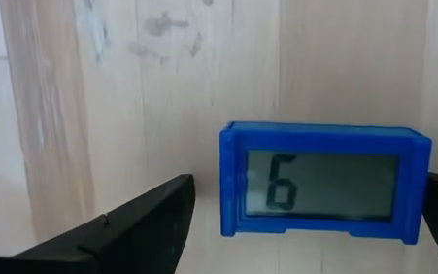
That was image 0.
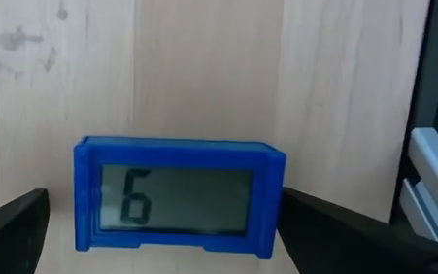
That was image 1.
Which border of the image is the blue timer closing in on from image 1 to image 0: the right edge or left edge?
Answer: right edge
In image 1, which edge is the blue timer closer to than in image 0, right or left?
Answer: left
